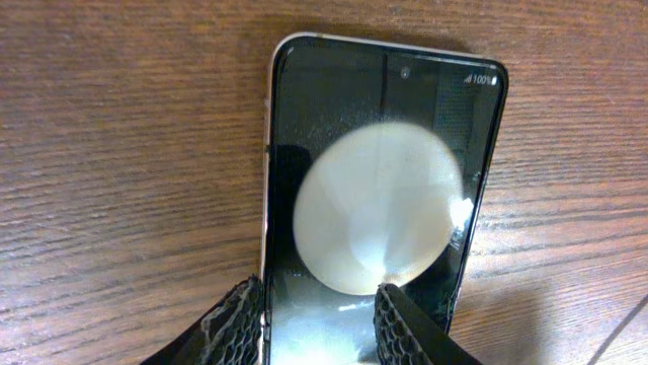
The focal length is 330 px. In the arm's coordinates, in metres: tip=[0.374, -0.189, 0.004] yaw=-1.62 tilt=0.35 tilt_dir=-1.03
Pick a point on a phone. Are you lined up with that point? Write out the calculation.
Phone: at (386, 110)
Where the gripper would land: (314, 285)
Gap right in the picture ≈ 0.019 m
Gap up in the picture ≈ 0.054 m
Picture right, in the arm's axes = (cos(yaw), sin(yaw)) = (cos(-1.62), sin(-1.62)) = (-0.049, -0.999)
Picture up, in the arm's axes = (-sin(yaw), cos(yaw)) = (0.999, -0.049)
Move = gap right × picture right + gap up × picture up = 0.019 × (-0.049, -0.999) + 0.054 × (0.999, -0.049) = (0.053, -0.022) m
Target = tip + move = (0.374, -0.189) + (0.053, -0.022) = (0.427, -0.211) m
Distance to move = √(0.053² + (-0.022)²) = 0.057 m
Lined up (within 0.02 m)? 0.057 ≥ 0.02, so no
